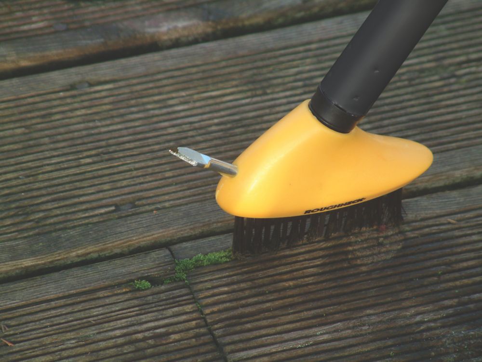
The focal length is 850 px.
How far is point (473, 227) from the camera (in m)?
0.78
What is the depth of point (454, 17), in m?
0.95
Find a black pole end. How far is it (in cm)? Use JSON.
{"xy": [332, 113], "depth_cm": 70.9}
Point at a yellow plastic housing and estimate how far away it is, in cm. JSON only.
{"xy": [316, 169], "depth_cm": 72.6}
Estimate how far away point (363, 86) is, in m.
0.69
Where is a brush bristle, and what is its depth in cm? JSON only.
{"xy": [314, 225], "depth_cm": 76.8}
